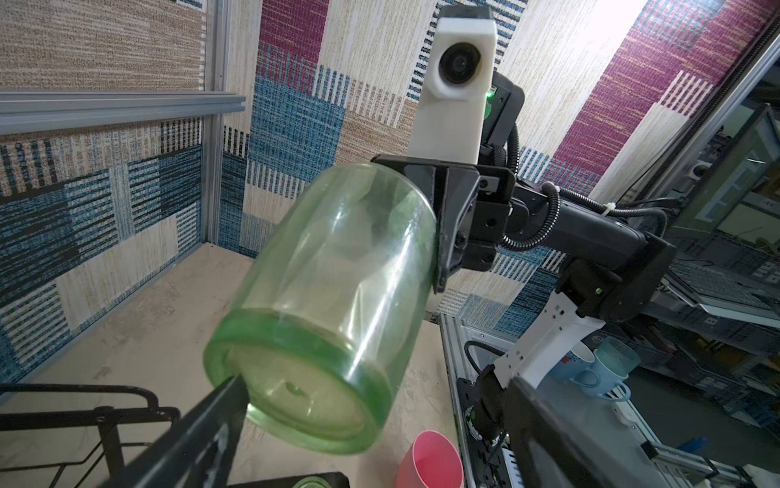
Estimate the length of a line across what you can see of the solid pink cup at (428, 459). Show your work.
Physical size ≈ 8.9 cm
Edges: (403, 459), (460, 459)
Size in the image = 460 − 403 = 57 px
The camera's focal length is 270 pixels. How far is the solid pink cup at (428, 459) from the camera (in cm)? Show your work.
Distance from the camera = focal length × physical size ÷ size in the image = 270 × 8.9 ÷ 57 = 42.2 cm
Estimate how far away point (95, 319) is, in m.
0.518
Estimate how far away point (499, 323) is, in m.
0.852
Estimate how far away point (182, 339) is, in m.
0.524
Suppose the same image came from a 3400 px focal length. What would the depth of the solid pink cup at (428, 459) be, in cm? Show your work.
Distance from the camera = focal length × physical size ÷ size in the image = 3400 × 8.9 ÷ 57 = 530.9 cm
